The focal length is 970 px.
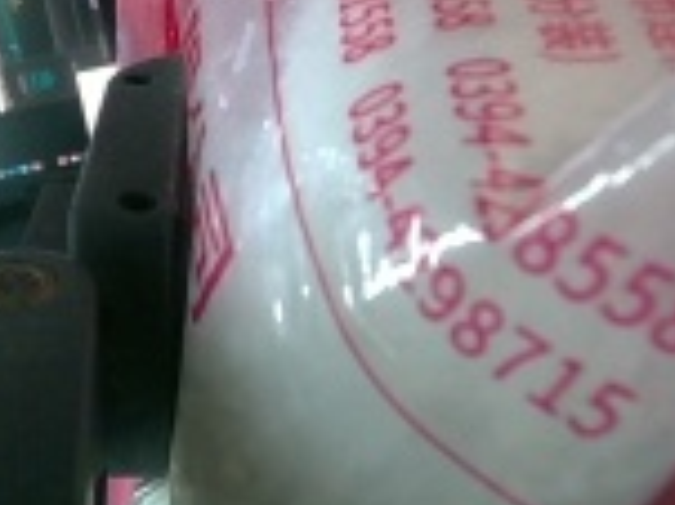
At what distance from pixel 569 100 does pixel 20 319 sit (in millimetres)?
46

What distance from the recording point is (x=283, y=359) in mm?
78

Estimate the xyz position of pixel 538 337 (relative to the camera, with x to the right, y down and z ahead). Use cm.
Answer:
(1.3, 0.5, 6.6)

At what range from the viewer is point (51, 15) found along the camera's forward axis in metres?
1.966

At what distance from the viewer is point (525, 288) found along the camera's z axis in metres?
0.067

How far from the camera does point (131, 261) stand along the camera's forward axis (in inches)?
3.50

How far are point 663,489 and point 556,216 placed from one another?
1.8 centimetres

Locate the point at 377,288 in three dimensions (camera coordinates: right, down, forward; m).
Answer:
(0.003, 0.002, 0.072)

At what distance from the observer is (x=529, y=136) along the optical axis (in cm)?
7.2

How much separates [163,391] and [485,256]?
0.034 m

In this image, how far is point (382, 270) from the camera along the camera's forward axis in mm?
72

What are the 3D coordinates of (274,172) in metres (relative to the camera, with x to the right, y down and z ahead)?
(-0.006, -0.007, 0.083)

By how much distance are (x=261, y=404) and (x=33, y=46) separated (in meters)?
2.056

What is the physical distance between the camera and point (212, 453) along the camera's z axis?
8.4cm

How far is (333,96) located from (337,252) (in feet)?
0.050

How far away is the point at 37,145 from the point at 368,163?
2083mm

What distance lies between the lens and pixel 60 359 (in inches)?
2.82

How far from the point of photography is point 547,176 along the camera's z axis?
69mm
